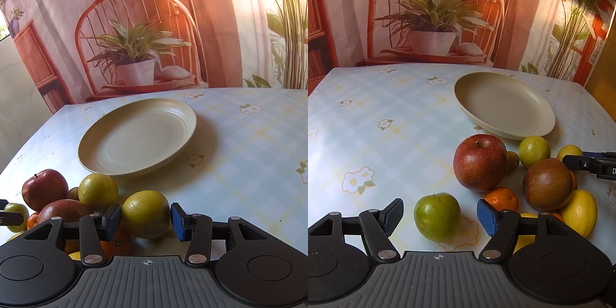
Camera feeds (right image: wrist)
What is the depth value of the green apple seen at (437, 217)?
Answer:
around 12.4 centimeters
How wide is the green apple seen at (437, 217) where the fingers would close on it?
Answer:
around 3.7 centimeters
